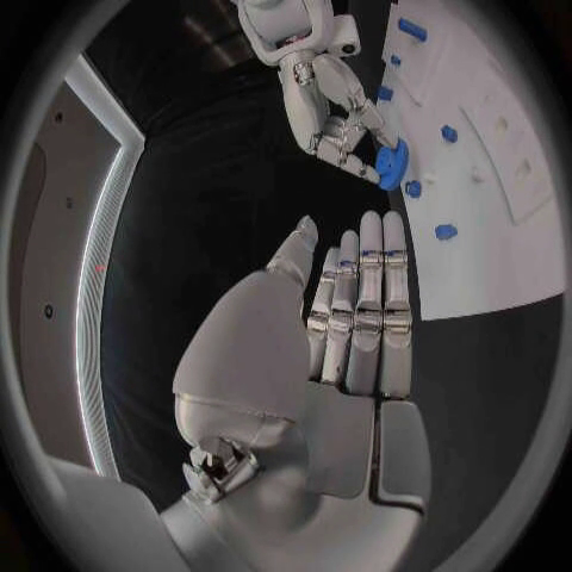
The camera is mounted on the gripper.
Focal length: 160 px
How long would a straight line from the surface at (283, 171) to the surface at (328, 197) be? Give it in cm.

~24.5 cm

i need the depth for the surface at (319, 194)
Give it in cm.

Maybe 63.0 cm.

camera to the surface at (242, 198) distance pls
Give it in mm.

It's about 706 mm away.

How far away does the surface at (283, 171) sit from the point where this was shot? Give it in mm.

Maybe 689 mm.

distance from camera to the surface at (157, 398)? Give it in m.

It's about 0.545 m away.

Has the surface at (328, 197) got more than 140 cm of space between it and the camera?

no

